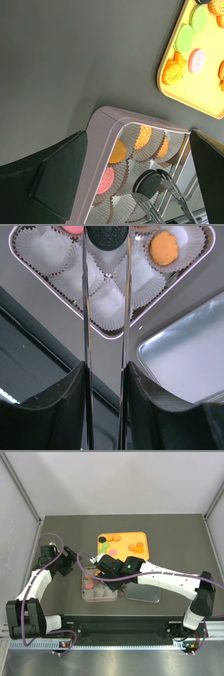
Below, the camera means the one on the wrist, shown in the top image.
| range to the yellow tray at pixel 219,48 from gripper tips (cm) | 33 |
